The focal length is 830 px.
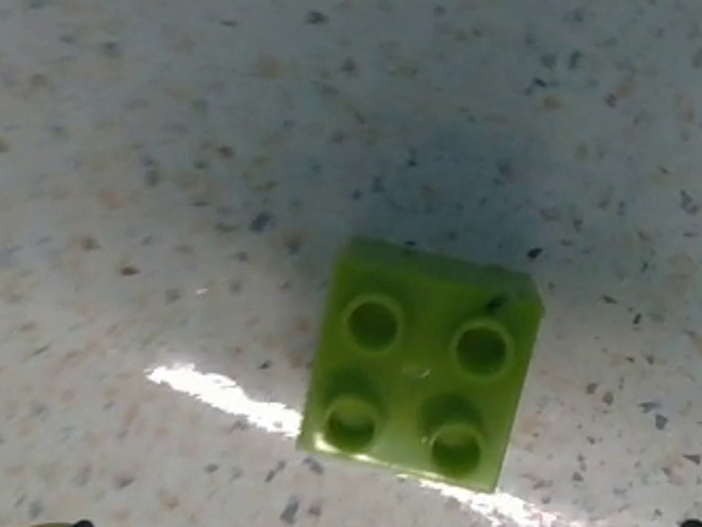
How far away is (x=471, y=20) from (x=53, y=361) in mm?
95

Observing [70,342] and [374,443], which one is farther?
[70,342]

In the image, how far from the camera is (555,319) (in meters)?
0.139

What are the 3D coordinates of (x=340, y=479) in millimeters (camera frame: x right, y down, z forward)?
(-2, 39, 149)

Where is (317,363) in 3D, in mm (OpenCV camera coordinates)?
(-5, 15, 125)

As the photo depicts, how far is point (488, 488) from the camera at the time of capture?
12.5cm

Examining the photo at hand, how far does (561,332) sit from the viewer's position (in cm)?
13.9

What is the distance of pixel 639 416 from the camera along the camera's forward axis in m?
0.140

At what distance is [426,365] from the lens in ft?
0.403

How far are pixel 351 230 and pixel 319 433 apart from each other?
3.5cm

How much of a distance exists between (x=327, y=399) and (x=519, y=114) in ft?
0.180

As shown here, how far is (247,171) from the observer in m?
0.140

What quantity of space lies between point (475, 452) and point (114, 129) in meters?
0.080

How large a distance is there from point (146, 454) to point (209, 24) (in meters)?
0.078

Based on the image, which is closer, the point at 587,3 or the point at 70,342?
the point at 587,3

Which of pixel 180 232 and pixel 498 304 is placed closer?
pixel 498 304

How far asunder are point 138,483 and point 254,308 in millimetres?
41

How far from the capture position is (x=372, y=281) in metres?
0.122

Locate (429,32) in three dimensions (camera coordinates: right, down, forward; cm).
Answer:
(1.3, -3.7, 13.2)

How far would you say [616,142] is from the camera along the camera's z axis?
0.433 feet

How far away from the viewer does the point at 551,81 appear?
0.431 ft
